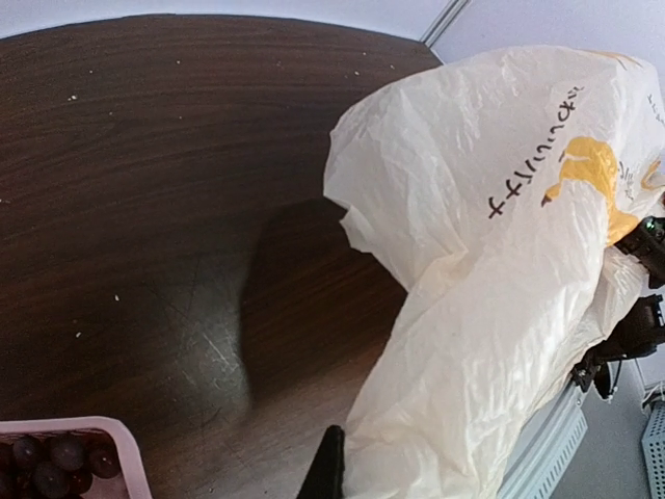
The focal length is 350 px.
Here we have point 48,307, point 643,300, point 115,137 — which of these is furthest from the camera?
point 643,300

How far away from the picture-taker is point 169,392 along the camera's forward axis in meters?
0.218

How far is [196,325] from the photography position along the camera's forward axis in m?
0.249

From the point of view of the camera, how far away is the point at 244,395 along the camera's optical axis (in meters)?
0.243

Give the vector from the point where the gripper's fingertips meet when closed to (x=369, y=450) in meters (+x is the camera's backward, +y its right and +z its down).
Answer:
(0.021, 0.005, -0.009)

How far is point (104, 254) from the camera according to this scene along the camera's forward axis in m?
0.236

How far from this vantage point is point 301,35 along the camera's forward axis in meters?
0.499

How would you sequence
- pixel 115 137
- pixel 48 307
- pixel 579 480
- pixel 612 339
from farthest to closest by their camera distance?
pixel 612 339, pixel 579 480, pixel 115 137, pixel 48 307

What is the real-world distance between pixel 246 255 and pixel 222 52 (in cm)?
30.6

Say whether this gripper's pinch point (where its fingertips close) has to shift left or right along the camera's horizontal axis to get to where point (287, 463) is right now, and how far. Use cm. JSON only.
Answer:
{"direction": "left", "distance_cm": 4.2}

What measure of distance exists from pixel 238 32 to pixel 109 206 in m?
0.349

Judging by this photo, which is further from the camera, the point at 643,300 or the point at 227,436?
the point at 643,300

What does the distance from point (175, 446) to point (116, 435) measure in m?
0.088

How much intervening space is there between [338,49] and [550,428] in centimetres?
66.4

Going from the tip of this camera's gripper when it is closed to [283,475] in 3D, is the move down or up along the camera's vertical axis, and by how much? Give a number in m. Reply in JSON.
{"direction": "down", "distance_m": 0.109}

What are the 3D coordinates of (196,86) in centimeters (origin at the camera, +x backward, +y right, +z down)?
(-35.3, -17.0, -20.3)

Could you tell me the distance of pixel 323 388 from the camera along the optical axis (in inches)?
10.75

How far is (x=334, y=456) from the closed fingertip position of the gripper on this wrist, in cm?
2.0

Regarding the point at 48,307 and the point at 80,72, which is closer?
the point at 48,307

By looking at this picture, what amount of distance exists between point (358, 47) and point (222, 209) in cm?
45.7

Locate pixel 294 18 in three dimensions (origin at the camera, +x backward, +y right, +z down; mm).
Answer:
(-523, -84, -433)

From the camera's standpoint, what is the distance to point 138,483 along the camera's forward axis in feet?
0.407

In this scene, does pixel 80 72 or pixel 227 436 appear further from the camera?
pixel 80 72

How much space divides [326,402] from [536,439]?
0.286 m

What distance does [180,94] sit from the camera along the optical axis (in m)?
0.337

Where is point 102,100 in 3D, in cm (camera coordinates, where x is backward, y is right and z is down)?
(-28.8, -25.6, -17.1)

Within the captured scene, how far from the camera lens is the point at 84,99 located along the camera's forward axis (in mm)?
278
